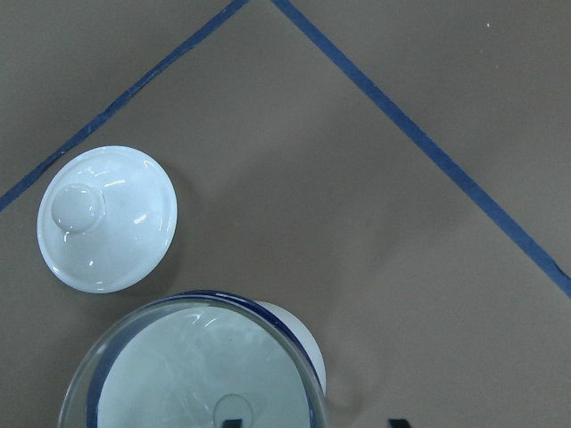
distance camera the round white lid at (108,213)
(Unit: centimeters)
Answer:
Approx. 28.7 cm.
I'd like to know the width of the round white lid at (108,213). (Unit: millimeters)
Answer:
Approx. 103 mm.
